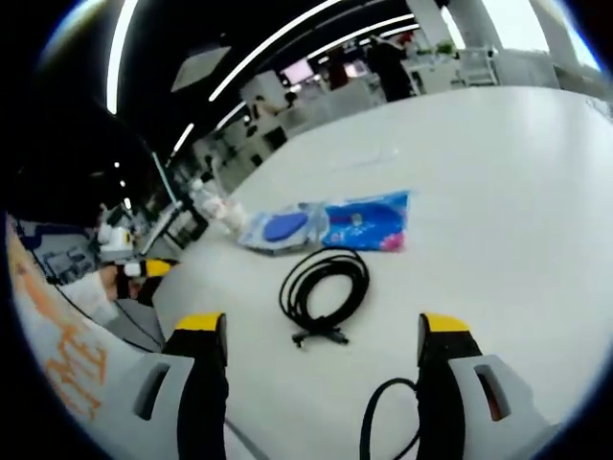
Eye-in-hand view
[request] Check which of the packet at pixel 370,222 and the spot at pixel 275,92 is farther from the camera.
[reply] the spot at pixel 275,92
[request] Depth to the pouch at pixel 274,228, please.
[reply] 39.9 cm
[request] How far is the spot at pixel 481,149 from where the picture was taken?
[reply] 27.1 cm
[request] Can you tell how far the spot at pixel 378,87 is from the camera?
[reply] 228.5 cm
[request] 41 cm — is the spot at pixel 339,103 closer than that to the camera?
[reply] no
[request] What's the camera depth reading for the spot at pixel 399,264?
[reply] 21.8 cm
